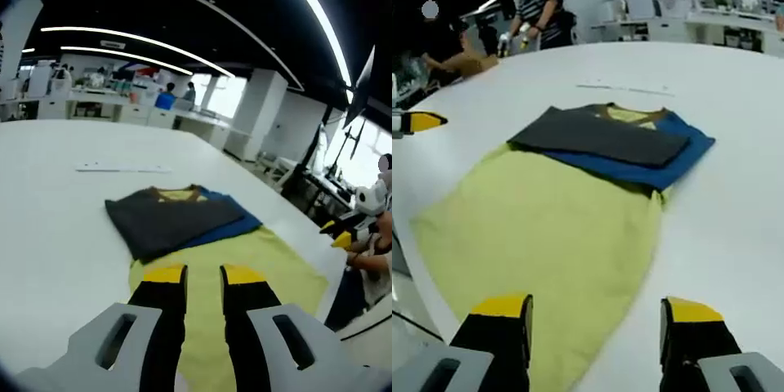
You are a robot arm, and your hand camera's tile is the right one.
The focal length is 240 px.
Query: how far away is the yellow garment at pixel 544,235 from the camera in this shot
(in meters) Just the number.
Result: 0.258
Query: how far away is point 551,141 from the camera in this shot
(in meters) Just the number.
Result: 0.385
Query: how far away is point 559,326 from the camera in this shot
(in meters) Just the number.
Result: 0.186
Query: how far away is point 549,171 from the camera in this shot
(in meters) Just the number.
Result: 0.332
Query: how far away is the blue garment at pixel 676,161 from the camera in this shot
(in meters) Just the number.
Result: 0.292
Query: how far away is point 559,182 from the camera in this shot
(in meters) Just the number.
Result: 0.309
